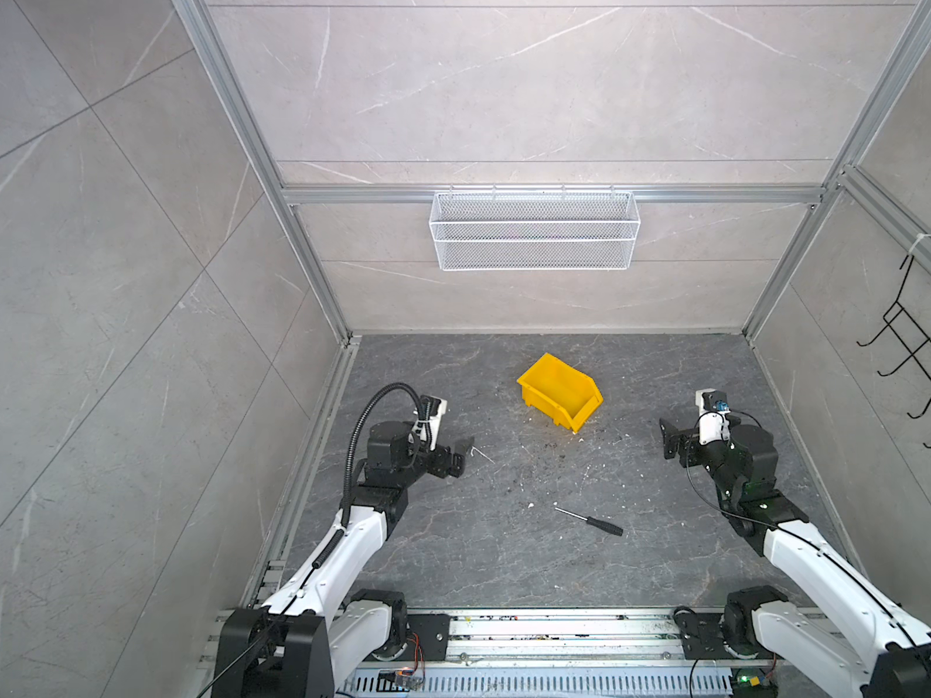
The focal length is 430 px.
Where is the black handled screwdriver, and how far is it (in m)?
(597, 523), 0.869 m
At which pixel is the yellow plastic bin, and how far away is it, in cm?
(552, 386), 109.3 cm
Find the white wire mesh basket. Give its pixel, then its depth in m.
(458, 220), 0.942 m
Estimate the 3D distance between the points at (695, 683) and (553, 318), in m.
0.876
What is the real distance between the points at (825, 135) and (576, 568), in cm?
100.2
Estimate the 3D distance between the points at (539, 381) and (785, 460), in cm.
60.1
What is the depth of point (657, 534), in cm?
87.0
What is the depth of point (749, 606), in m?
0.646
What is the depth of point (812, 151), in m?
0.889
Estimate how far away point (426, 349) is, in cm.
119.8
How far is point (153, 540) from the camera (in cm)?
64.7
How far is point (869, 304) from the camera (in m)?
0.861
